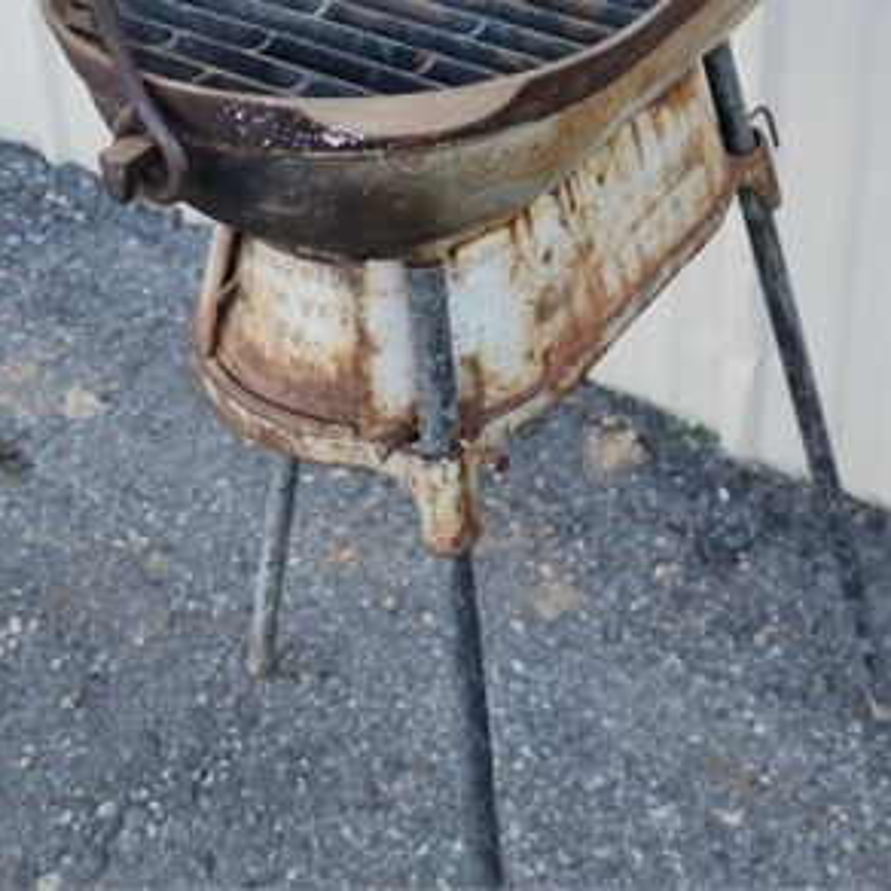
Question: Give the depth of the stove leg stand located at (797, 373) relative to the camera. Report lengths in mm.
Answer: 1737

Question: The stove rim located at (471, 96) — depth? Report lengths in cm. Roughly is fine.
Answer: 128

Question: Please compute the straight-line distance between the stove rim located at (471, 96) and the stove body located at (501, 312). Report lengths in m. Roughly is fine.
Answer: 0.21

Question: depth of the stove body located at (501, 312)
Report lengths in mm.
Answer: 1458

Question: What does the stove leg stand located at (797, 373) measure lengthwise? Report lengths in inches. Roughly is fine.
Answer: 18

